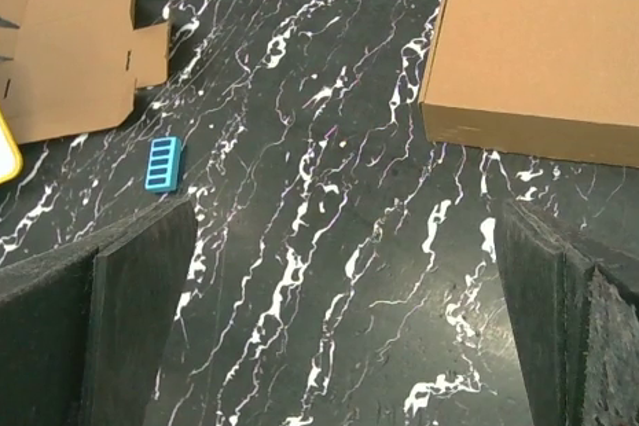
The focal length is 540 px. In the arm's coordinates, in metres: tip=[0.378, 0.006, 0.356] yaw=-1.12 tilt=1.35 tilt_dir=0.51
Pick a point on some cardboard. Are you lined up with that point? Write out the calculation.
Cardboard: at (609, 55)
Spot straight below the gripper: (455, 344)
Error right in the image ≈ 0.154 m
Error up in the image ≈ 0.214 m
Image right, in the arm's axes = (cos(yaw), sin(yaw)) = (cos(-1.12), sin(-1.12)) = (0.436, -0.900)
Image up, in the arm's axes = (-sin(yaw), cos(yaw)) = (0.900, 0.436)
Move = error right × image right + error up × image up = 0.154 × (0.436, -0.900) + 0.214 × (0.900, 0.436) = (0.260, -0.045) m
Goal = tip + move = (0.378, 0.006) + (0.260, -0.045) = (0.638, -0.039) m
Distance to move = √(0.260² + (-0.045)²) = 0.264 m
Lined up (within 0.02 m)? 0.264 ≥ 0.02, so no
